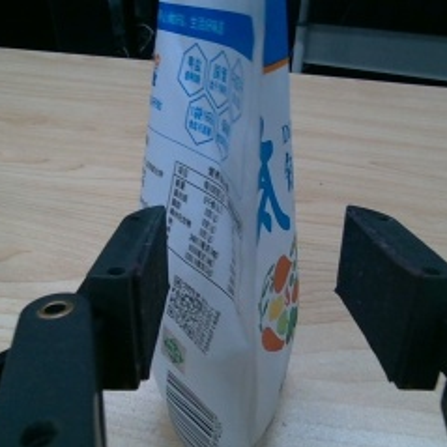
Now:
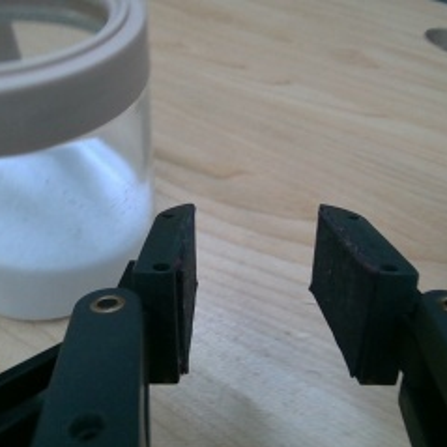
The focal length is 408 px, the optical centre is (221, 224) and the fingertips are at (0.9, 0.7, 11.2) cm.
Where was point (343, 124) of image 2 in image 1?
[120, 191]
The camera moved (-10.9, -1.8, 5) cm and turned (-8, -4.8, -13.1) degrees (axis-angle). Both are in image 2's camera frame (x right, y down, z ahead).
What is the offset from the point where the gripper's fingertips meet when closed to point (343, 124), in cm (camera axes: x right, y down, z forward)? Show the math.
Same point in image 1: (120, 191)
Lens distortion: small
Corrected for the turn = (120, 191) rotated by (8, 4.8, 13.1) degrees = (170, 116)
Shift in x = 170 - 343 = -173 px
Pixels from centre = 170 - 221 = -51 px
Depth = (focal length * move right - pixels from centre * move ahead) / shift = (408 * (-10.9) - (-51) * 5) / (-173) = (-4447.2 - (-255)) / (-173) = -4192.2 / (-173) = 24.2 cm
Right of the camera = (x - centre x) * depth / focal length = (343 - 221) * 24.2 / 408 = 7.2 cm
Down from the camera = (y - centre y) * depth / focal length = (124 - 224) * 24.2 / 408 = -5.9 cm
From the fingertips = (right, down, depth) - fingertips = (7.2, -5.9, 24.2) - (0.9, 0.7, 11.2) = (6.3, -6.6, 13.0) cm
Between the fingers? no
